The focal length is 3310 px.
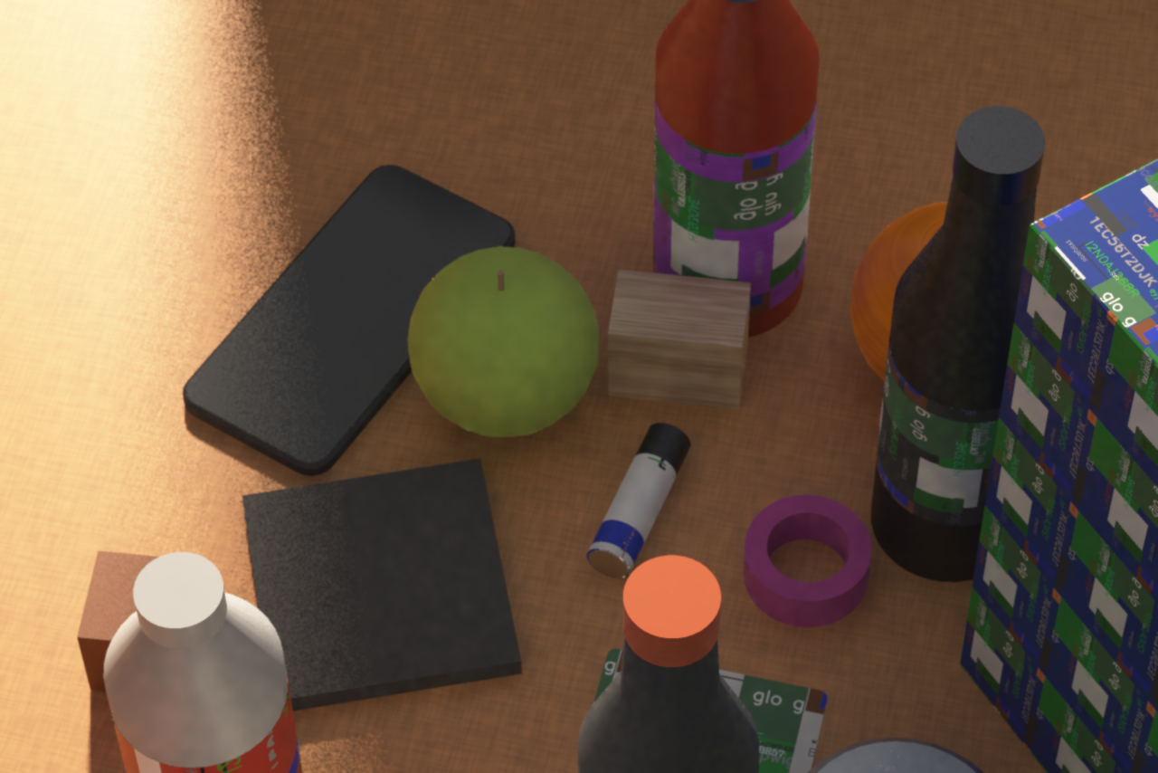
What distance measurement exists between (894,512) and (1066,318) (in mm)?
229

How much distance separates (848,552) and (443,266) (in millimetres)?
216

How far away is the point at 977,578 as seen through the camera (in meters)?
1.215

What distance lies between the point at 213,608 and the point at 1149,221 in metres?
0.331

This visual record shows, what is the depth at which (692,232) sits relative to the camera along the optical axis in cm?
131.1

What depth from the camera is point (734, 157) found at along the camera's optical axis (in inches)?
49.85

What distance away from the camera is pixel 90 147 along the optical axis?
4.675 ft

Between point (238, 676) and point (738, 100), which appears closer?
point (238, 676)

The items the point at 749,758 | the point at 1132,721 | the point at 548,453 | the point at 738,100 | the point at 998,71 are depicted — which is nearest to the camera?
the point at 749,758

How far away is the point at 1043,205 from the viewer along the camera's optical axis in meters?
1.400

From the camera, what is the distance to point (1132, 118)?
142.8 cm

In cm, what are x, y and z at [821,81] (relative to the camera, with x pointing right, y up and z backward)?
(10.6, 13.2, -144.2)

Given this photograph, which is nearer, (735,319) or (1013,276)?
(1013,276)

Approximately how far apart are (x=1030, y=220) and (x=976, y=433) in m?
0.099

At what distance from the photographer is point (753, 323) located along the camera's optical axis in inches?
53.32

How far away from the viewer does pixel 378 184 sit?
4.594 ft

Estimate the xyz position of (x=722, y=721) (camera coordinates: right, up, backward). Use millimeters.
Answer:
(46, -107, -1061)
